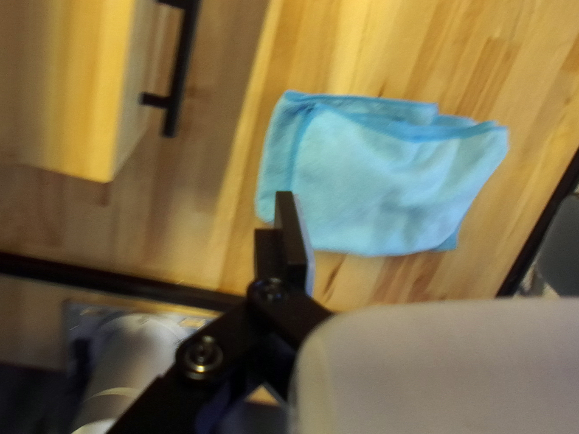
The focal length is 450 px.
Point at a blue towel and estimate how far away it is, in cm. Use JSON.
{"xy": [384, 164], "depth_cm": 40.7}
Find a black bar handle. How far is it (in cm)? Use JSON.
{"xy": [169, 102], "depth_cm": 35.4}
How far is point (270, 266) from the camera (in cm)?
11.7
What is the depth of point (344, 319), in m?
0.076
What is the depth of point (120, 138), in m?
0.302
